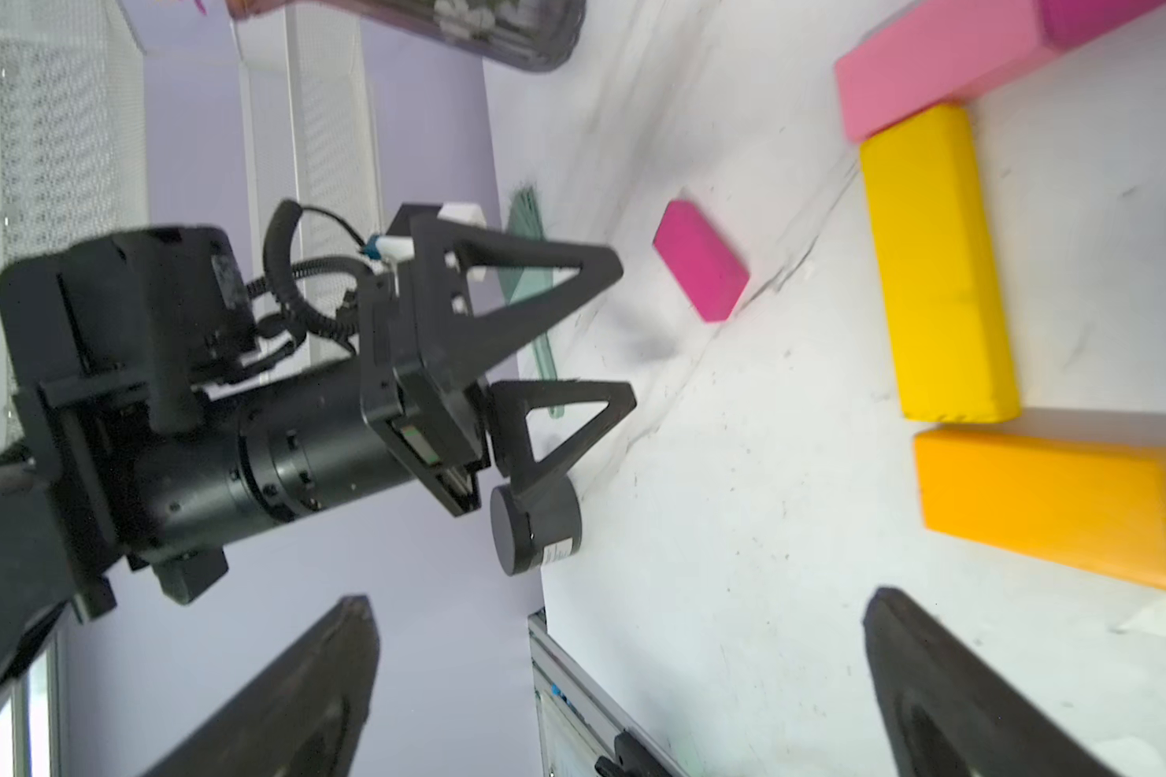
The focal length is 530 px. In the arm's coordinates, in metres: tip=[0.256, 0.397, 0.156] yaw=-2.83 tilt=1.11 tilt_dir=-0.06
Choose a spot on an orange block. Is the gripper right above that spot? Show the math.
Orange block: at (1056, 504)
Where the gripper would land: (1000, 483)
Offset right in the image ≈ 0.012 m
Offset up in the image ≈ -0.001 m
Image right, in the arm's axes = (cos(yaw), sin(yaw)) = (cos(-2.83), sin(-2.83)) = (-0.952, -0.307)
Image up, in the arm's axes = (-sin(yaw), cos(yaw)) = (0.307, -0.952)
Move = offset right × image right + offset up × image up = 0.012 × (-0.952, -0.307) + (-0.001) × (0.307, -0.952) = (-0.012, -0.003) m
Target = tip + move = (0.256, 0.397) + (-0.012, -0.003) = (0.244, 0.394) m
Length of the move = √((-0.012)² + (-0.003)²) = 0.012 m
Lined up (within 0.02 m)? 0.012 < 0.02, so yes
